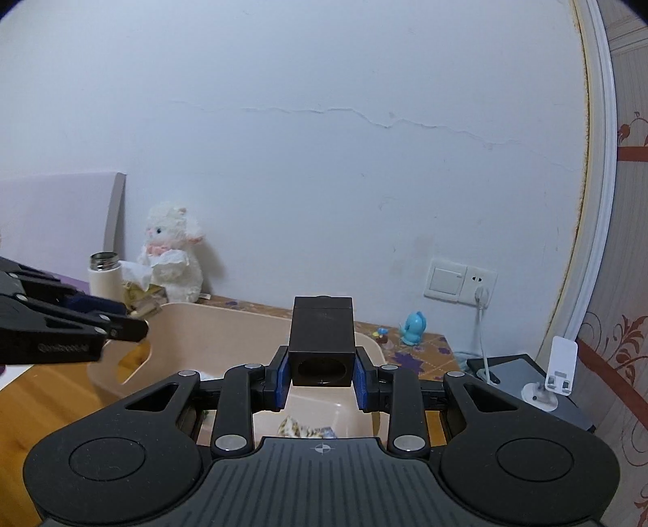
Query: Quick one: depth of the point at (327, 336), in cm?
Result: roughly 13.3 cm
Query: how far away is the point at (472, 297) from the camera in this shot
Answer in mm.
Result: roughly 654 mm
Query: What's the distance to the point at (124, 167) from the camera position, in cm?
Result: roughly 62.9 cm
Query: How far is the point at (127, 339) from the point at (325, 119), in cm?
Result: roughly 56.3 cm
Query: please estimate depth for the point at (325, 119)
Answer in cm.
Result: roughly 56.8 cm
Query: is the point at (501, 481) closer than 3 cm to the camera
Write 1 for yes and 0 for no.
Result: 0
